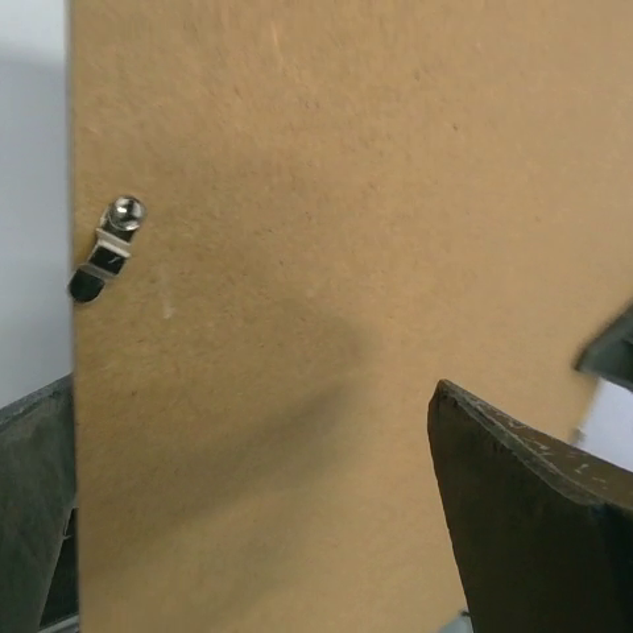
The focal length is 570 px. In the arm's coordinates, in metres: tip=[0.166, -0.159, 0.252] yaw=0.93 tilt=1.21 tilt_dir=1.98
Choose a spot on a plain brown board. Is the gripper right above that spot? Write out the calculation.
Plain brown board: at (406, 165)
Going straight down, the gripper lands at: (259, 386)
Offset right in the picture ≈ 0.021 m
Offset up in the picture ≈ 0.059 m
Picture right, in the arm's axes = (cos(yaw), sin(yaw)) = (cos(0.93), sin(0.93)) = (0.598, 0.802)
Picture up, in the arm's axes = (-sin(yaw), cos(yaw)) = (-0.802, 0.598)
Move = offset right × picture right + offset up × picture up = 0.021 × (0.598, 0.802) + 0.059 × (-0.802, 0.598) = (-0.035, 0.052) m
New position = tip + move = (0.166, -0.159) + (-0.035, 0.052) = (0.131, -0.107) m
Distance to move = √((-0.035)² + 0.052²) = 0.063 m
Lined up (within 0.02 m)? 0.063 ≥ 0.02, so no
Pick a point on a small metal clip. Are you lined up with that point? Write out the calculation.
Small metal clip: at (123, 216)
Going straight down, the gripper lands at: (259, 386)
Offset right in the picture ≈ -0.049 m
Offset up in the picture ≈ 0.034 m
Picture right, in the arm's axes = (cos(yaw), sin(yaw)) = (cos(0.93), sin(0.93)) = (0.598, 0.802)
Picture up, in the arm's axes = (-sin(yaw), cos(yaw)) = (-0.802, 0.598)
Move = offset right × picture right + offset up × picture up = -0.049 × (0.598, 0.802) + 0.034 × (-0.802, 0.598) = (-0.057, -0.019) m
New position = tip + move = (0.166, -0.159) + (-0.057, -0.019) = (0.109, -0.178) m
Distance to move = √((-0.057)² + (-0.019)²) = 0.060 m
Lined up (within 0.02 m)? 0.060 ≥ 0.02, so no
